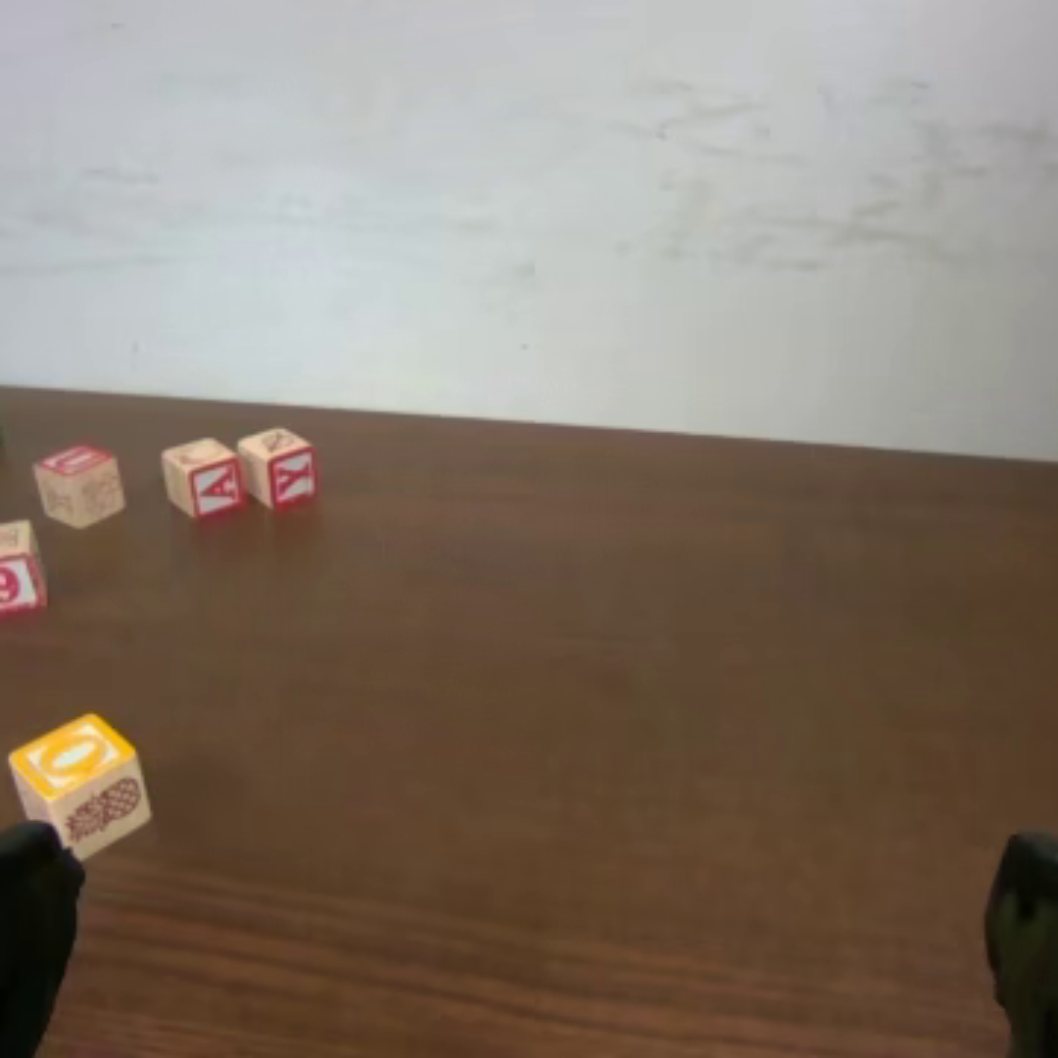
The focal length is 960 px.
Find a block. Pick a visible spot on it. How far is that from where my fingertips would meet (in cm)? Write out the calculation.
Where the fingertips would meet: pixel (524, 875), depth ≈ 9.5 cm
Block: pixel (74, 768), depth ≈ 30.3 cm
Ahead = object depth − fingertip depth = 30.3 − 9.5 = 20.8 cm
Right of the fingertips ≈ -14.4 cm
Down from the fingertips ≈ 4.3 cm
Total distance = √(ahead² + right² + down²) = √(20.8² + (-14.4)² + 4.3²) = 25.7 cm
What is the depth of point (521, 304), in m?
0.59
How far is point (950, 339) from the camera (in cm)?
57.0
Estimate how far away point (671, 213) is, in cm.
55.5
